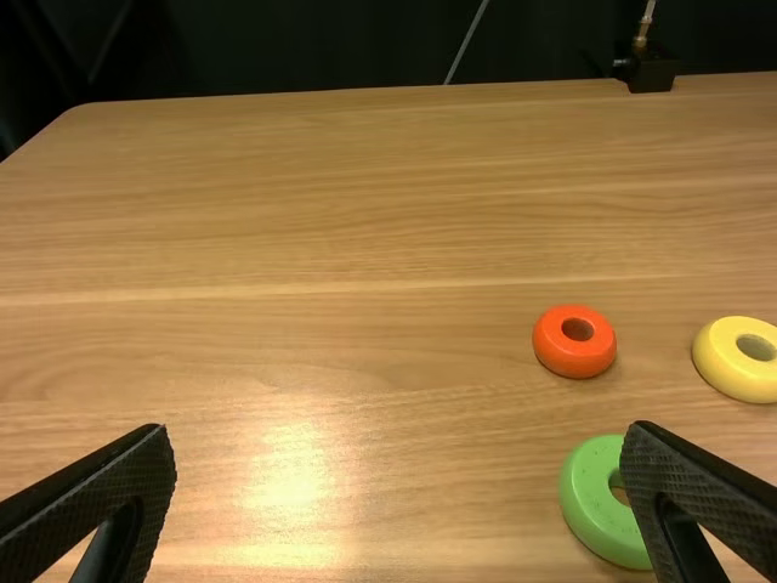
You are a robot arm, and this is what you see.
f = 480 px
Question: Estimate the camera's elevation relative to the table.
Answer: 0.211 m

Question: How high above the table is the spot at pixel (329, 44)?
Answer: 0.035 m

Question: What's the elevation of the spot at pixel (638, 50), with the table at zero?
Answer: 0.035 m

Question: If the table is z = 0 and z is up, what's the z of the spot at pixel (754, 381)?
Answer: 0.017 m

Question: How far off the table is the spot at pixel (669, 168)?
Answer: 0.000 m

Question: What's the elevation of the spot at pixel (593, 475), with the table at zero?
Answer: 0.019 m

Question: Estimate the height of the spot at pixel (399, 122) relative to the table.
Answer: 0.000 m

